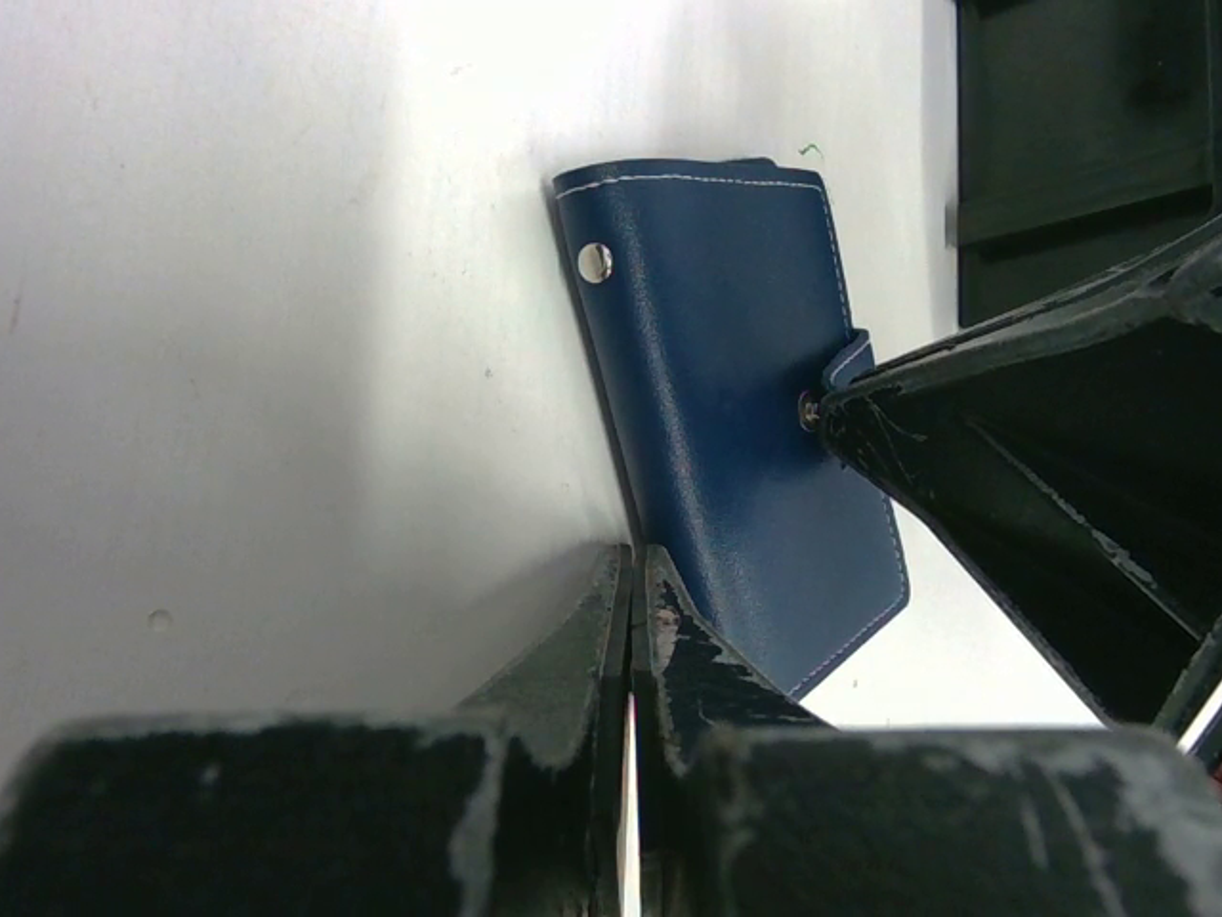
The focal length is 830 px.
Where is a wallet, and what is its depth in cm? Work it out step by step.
Pixel: (699, 239)
Endpoints: (683, 160), (815, 682)
Span in the image = sqrt((815 - 683)^2 + (682 - 160)^2) = 538 px
True span: about 10.6 cm
Distance = focal length * true span / span in the image = 830 * 10.6 / 538 = 16.4 cm
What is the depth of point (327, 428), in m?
0.12
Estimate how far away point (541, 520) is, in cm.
14.3
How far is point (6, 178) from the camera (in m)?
0.09
